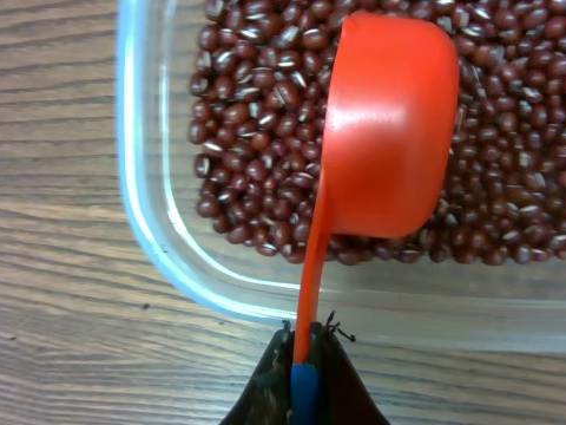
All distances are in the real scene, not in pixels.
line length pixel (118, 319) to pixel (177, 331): 31 mm
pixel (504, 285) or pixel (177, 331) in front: Pixel (504, 285)
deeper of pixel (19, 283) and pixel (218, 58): Pixel (19, 283)
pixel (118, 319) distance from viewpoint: 192 mm
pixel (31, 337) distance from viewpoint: 204 mm
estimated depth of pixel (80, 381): 200 mm
